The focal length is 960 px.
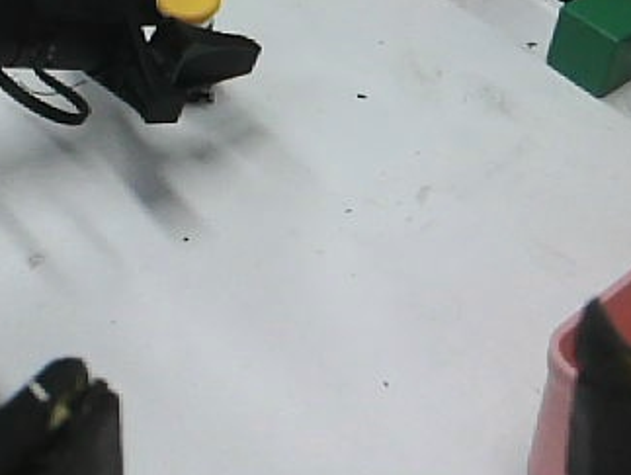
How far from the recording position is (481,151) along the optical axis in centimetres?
60.0

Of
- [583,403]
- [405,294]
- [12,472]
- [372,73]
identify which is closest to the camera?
[12,472]

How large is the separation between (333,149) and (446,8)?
176 millimetres

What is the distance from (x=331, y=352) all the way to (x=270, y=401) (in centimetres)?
4.2

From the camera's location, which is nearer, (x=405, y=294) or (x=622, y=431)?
(x=622, y=431)

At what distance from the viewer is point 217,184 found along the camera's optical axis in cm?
56.6

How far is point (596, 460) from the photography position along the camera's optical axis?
0.350 feet

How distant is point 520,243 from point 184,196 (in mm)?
196

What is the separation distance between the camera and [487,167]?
59.1cm

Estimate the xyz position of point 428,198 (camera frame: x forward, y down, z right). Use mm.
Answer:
(571, -23, 67)

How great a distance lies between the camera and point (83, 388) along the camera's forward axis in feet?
0.339

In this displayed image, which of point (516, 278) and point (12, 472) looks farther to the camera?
point (516, 278)

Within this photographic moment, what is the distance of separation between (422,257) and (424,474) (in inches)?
5.11

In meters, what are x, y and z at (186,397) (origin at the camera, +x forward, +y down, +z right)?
(0.475, 0.077, -0.062)

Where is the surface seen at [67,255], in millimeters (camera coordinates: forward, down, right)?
(526, 9, -134)

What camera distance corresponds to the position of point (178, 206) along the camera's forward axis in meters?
0.554

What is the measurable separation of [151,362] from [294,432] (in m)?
0.080

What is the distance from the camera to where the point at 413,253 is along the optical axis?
1.780ft

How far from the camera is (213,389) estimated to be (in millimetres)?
478

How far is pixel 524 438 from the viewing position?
47.2 cm

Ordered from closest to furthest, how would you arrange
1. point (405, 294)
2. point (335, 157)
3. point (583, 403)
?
point (583, 403)
point (405, 294)
point (335, 157)

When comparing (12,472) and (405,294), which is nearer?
(12,472)

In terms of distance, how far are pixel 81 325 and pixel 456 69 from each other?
310mm
